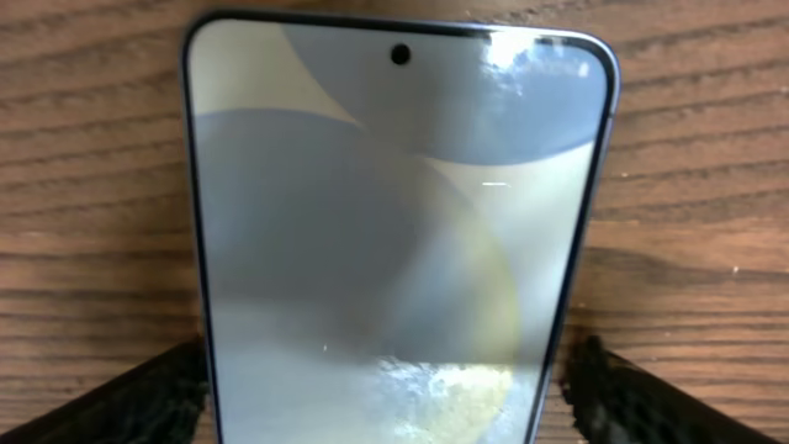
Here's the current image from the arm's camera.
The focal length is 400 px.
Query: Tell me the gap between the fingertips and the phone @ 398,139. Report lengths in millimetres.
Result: 52 millimeters.
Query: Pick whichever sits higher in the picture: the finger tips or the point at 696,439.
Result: The finger tips.
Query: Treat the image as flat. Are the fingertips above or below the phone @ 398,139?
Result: Below.
